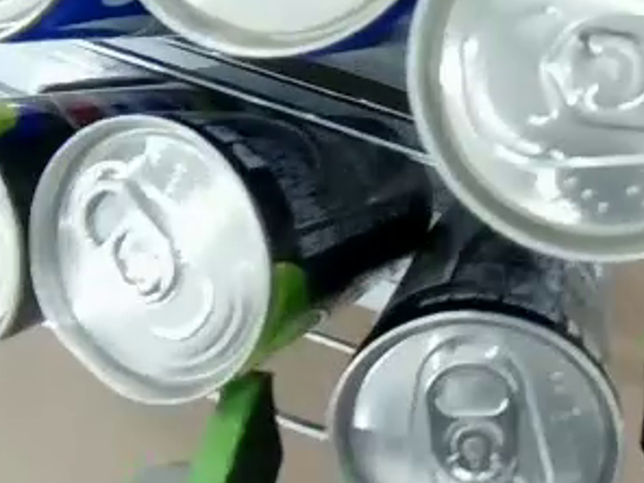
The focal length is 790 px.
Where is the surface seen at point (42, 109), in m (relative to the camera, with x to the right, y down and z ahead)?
(-0.061, -0.027, 0.162)

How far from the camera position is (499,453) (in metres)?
0.133

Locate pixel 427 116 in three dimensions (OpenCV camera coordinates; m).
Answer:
(0.014, -0.016, 0.100)

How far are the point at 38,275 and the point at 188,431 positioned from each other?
178mm

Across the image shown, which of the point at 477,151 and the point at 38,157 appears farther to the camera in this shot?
the point at 38,157

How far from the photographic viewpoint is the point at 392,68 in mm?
231

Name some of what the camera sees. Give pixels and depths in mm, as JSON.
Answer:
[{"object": "black can", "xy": [479, 431], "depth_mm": 132}]

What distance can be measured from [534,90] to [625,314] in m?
0.169

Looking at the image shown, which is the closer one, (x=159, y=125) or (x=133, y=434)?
(x=159, y=125)

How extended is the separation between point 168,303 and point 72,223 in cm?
2.3

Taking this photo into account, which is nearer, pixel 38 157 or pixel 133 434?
pixel 38 157

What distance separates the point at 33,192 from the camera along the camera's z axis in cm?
14.6

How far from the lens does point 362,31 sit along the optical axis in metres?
0.105

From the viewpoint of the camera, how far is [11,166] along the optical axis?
144 millimetres

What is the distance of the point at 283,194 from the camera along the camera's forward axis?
14.7cm

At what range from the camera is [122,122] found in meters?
0.133

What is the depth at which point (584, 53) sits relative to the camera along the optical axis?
9.4 centimetres

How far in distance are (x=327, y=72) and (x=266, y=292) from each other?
12.4 cm
